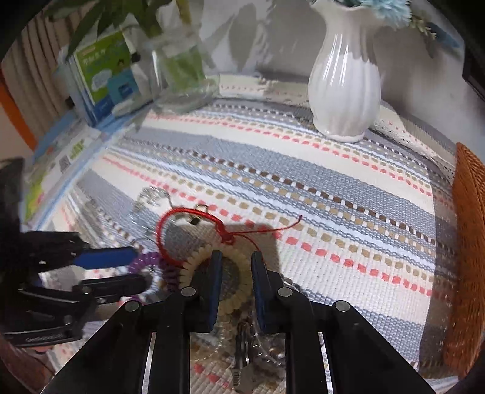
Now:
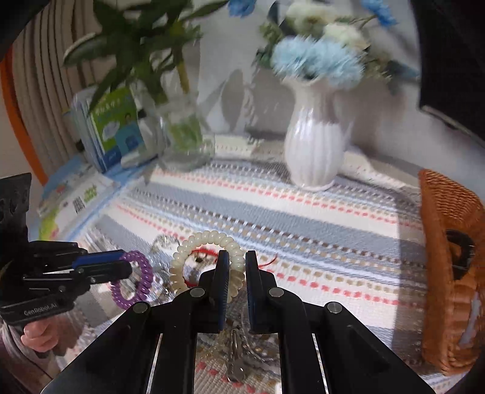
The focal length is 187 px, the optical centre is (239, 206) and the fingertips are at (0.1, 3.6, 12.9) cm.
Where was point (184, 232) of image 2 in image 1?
[177, 183]
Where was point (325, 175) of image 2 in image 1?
[359, 122]
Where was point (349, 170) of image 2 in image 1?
[380, 125]
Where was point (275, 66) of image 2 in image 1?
out of view
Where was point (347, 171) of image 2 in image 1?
[378, 125]
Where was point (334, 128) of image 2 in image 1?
[374, 69]
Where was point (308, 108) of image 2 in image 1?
[343, 40]
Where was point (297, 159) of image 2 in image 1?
[325, 100]
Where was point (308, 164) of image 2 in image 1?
[339, 107]
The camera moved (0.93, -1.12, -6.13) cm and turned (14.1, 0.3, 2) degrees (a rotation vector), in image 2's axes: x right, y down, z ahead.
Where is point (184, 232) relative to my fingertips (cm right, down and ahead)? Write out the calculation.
In image 1: (177, 183)
Lens distortion: small
Without the rotation = (177, 183) rotated by (-14.1, -0.3, -2) degrees = (176, 231)
Parallax in x = 176 - 184 = -8 px, too small to triangulate
Estimated depth ≈ 25.7 cm
Right of the camera = (x - centre x) * depth / focal length = (184 - 239) * 25.7 / 187 = -7.6 cm
Down from the camera = (y - centre y) * depth / focal length = (232 - 206) * 25.7 / 187 = 3.6 cm
Offset = (right, down, depth) - fingertips = (-7.6, 3.6, 25.7) - (0.1, 3.6, 12.9) = (-7.7, 0.0, 12.8) cm
Between the fingers? no
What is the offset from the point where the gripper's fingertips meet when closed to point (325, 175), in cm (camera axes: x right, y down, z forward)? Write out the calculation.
In image 1: (359, 122)
Lens distortion: too large to triangulate
Estimated depth ≈ 24.5 cm
Right of the camera ≈ 12.3 cm
Down from the camera ≈ -4.5 cm
Offset = (right, down, depth) - fingertips = (12.3, -4.5, 24.5) - (0.1, 3.6, 12.9) = (12.2, -8.1, 11.6) cm
Between the fingers? no
